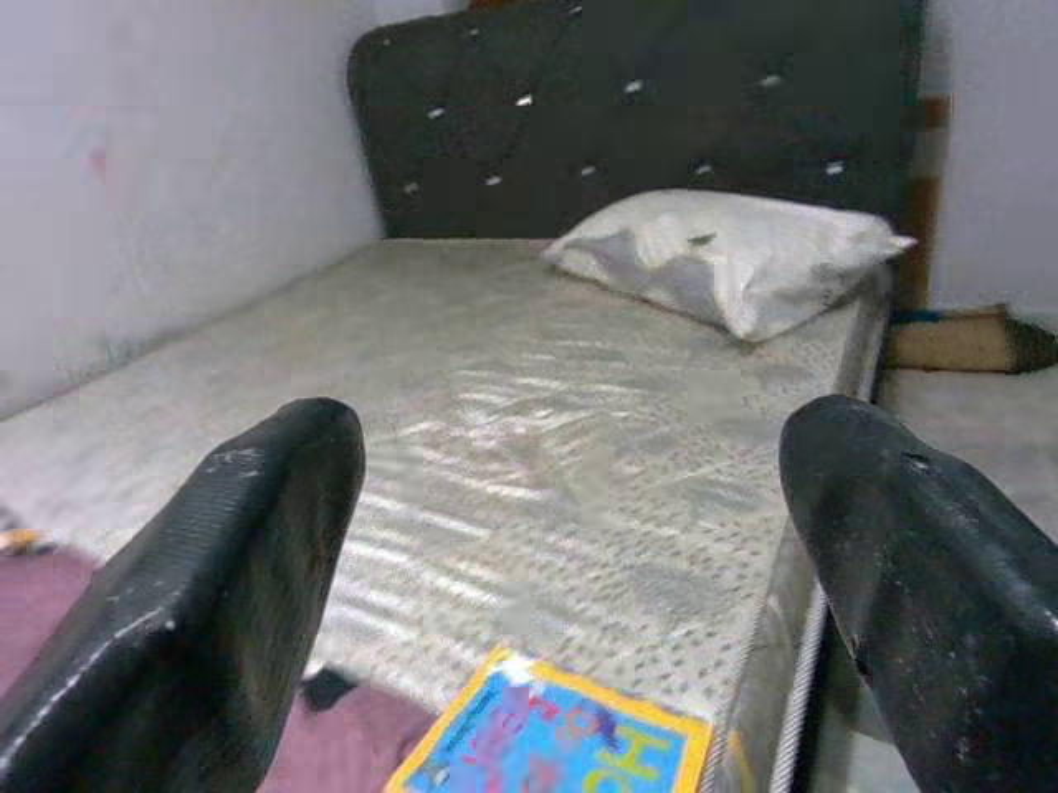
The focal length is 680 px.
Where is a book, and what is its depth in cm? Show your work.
Pixel: (556, 740)
Edge pixels: (437, 721), (706, 721)
Apparent size = 706 − 437 = 269 px
Actual size ≈ 19.6 cm
Depth = focal length × actual size ÷ apparent size = 680 × 19.6 ÷ 269 = 49.5 cm
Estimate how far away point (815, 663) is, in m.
0.607
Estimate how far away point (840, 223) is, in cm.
105.2
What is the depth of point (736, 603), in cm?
58.1
